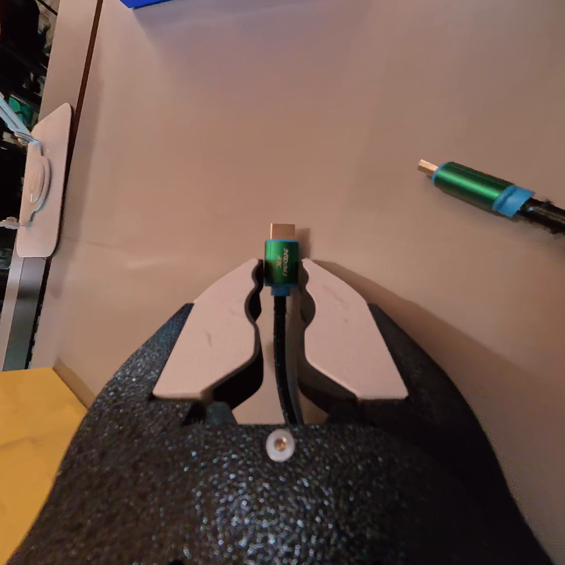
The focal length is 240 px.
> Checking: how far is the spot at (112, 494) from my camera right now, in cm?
4.2cm
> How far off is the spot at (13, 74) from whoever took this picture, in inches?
48.5in
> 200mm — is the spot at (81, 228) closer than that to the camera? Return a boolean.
false
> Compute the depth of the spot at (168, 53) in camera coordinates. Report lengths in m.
0.235m
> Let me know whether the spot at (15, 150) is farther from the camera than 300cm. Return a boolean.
false
